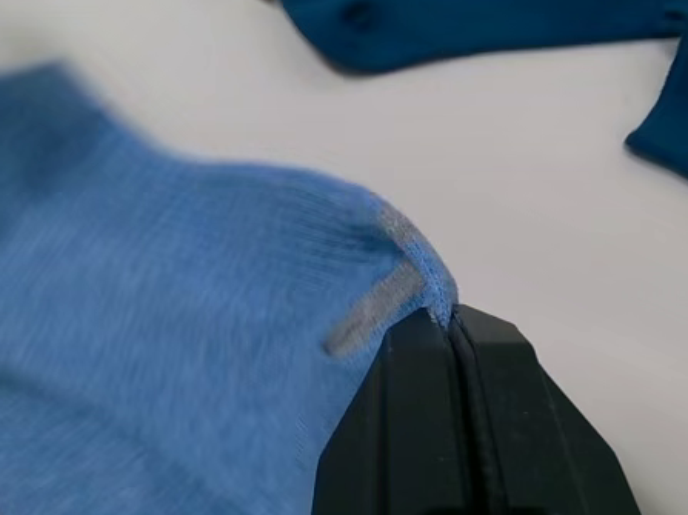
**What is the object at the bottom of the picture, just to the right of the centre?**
It is a pair of black gripper jaws.

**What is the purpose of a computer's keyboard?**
A keyboard is used to enter text and commands into a computer.

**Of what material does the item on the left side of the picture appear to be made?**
Soft knitted fabric.

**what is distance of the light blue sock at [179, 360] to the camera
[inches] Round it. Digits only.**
7

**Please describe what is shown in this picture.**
A black gripper is holding the edge of a light blue sock with grey markings above a white surface, with dark blue sock fabric visible at the top right.

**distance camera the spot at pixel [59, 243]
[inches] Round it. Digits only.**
8

